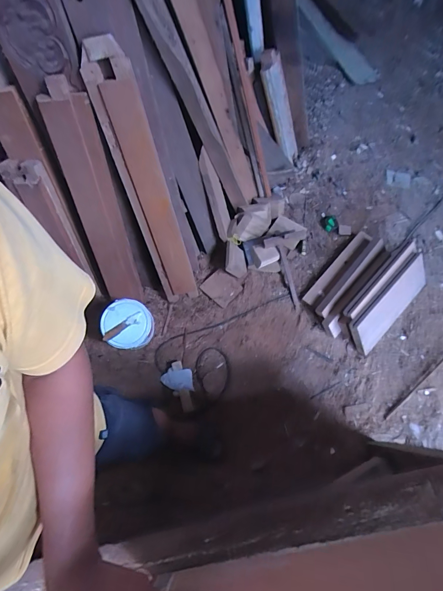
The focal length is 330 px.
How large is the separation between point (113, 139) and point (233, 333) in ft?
2.790

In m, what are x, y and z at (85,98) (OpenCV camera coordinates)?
(-0.385, -0.557, 0.923)

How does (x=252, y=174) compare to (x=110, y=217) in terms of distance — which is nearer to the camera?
(x=110, y=217)

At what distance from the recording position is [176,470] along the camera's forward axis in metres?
1.204

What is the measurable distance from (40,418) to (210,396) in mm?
989

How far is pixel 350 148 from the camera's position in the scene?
1.696 metres

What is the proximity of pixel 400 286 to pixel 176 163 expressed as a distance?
3.433ft

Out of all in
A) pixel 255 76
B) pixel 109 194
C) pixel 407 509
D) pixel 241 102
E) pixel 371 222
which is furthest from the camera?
pixel 371 222

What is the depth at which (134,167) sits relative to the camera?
106.6 centimetres

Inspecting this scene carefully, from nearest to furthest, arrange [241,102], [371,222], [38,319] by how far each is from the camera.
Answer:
[38,319], [241,102], [371,222]

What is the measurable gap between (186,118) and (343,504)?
121.0 cm

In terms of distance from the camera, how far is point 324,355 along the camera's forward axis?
1.362 m

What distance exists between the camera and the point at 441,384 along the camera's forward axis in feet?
4.266

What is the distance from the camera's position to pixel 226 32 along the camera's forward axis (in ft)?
3.514

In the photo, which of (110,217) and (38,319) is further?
(110,217)

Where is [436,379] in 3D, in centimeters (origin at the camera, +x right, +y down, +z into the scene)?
(85.9, 33.5, 130.6)

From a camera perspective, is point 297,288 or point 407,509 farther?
point 297,288

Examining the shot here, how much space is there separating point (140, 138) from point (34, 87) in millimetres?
303

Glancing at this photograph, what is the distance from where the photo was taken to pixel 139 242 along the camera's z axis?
127.8cm

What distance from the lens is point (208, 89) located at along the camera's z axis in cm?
110.1

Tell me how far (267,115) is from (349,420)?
1353mm

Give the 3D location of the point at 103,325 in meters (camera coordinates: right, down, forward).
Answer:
(-0.428, 0.109, 1.188)

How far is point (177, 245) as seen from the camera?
1.318m
